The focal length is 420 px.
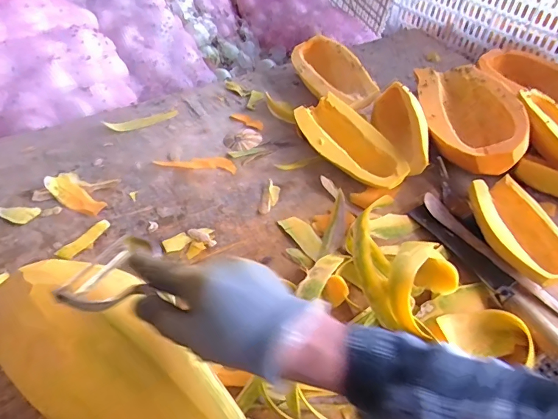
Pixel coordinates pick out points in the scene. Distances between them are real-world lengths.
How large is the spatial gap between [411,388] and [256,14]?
1.53m

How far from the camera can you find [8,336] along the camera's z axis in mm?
345

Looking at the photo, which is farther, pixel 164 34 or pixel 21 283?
pixel 164 34

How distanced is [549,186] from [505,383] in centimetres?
49.1

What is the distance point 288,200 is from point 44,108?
0.53 metres

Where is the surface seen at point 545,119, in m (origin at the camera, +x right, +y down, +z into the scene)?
(0.427, -0.143, 0.655)

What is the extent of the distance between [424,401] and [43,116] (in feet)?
2.68

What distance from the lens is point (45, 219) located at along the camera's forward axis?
57.9 cm

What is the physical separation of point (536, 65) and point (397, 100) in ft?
1.17

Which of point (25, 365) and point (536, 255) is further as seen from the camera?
point (536, 255)

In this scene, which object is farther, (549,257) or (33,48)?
(33,48)

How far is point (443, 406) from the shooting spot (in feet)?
0.88

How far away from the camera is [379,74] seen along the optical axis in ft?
3.00

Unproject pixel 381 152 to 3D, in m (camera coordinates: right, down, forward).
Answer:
(0.161, -0.089, 0.652)

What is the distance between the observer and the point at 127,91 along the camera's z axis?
98.5 cm

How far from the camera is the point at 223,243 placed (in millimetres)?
572

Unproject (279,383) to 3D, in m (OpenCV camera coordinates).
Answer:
(0.000, 0.119, 0.282)

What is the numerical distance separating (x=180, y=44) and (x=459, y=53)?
2.504 ft

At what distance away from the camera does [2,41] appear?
0.88m

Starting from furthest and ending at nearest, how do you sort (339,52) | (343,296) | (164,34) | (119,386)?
(164,34) > (339,52) > (343,296) > (119,386)

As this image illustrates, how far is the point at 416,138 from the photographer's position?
0.64m

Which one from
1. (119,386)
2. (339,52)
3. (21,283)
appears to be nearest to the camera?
(119,386)

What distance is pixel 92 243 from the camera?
0.56m
